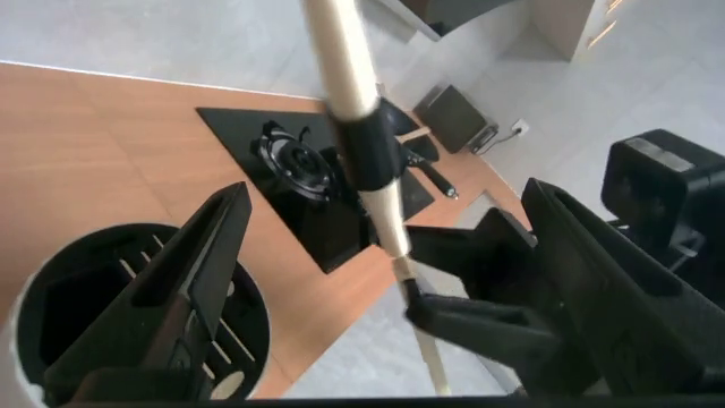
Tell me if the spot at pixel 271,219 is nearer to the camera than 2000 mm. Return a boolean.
True
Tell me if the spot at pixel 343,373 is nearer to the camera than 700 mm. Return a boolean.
False
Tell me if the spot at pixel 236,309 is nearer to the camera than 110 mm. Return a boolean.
False
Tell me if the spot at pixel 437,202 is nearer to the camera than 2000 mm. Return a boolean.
True
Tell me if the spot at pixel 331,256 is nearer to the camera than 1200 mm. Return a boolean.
True
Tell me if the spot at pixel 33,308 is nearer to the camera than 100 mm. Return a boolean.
False
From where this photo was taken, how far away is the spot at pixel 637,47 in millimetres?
~1542 mm
